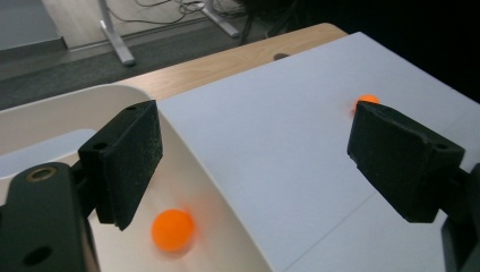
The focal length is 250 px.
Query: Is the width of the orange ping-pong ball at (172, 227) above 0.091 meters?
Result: No
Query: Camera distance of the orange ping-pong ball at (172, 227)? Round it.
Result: 0.25 meters
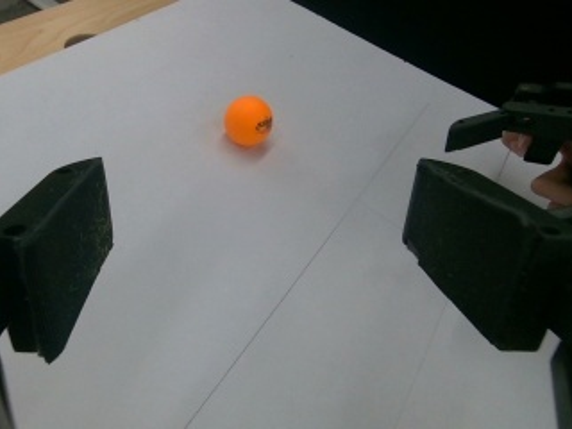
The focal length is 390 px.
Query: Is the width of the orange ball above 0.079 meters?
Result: No
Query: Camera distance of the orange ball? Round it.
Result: 0.30 meters
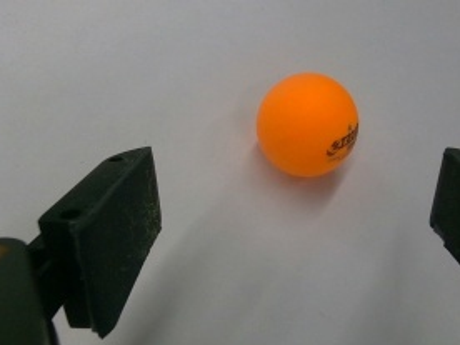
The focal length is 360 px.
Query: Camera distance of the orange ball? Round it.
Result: 0.12 meters
